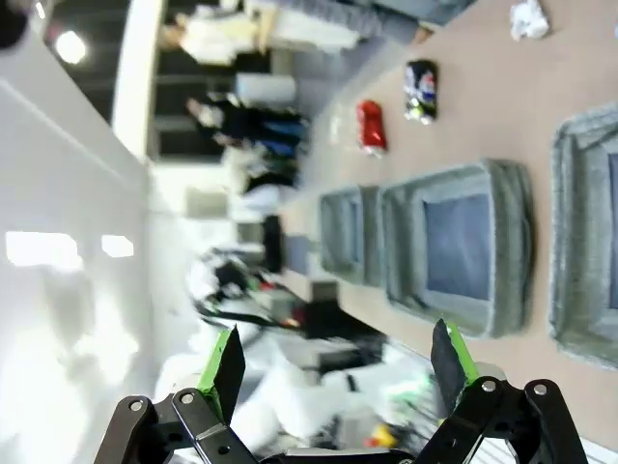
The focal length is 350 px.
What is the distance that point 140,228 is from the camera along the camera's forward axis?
520.3cm

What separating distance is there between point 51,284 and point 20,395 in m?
0.953

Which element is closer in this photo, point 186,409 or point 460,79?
point 186,409

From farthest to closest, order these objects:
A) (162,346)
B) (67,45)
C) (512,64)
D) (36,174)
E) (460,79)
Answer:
(162,346)
(67,45)
(36,174)
(460,79)
(512,64)

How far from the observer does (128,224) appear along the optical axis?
4.548 m

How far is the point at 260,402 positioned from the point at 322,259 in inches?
17.19

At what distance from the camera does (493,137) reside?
44.4cm

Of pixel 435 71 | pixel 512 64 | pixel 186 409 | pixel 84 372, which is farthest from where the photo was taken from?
pixel 84 372

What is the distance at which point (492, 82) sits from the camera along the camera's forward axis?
1.399 ft

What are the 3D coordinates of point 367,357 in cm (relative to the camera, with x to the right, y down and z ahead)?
(47.0, 90.5, 261.4)

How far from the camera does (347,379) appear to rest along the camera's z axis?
0.904 m

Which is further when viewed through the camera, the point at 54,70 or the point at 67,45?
the point at 67,45

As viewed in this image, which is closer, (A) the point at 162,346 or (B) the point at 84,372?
(B) the point at 84,372

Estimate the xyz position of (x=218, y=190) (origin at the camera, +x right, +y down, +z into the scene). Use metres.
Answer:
(-1.474, -0.821, 5.786)

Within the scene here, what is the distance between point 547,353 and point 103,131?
4.359 metres

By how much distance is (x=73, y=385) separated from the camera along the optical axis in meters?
2.212

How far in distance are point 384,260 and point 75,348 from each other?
2844 millimetres

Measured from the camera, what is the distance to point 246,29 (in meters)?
2.804

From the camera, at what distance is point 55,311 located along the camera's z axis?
7.101 ft

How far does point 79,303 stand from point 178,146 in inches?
144.83

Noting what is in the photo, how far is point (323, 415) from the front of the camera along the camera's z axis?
0.820m

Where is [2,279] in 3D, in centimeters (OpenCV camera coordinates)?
(-178.4, 23.4, 150.7)

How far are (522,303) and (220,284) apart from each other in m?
0.619
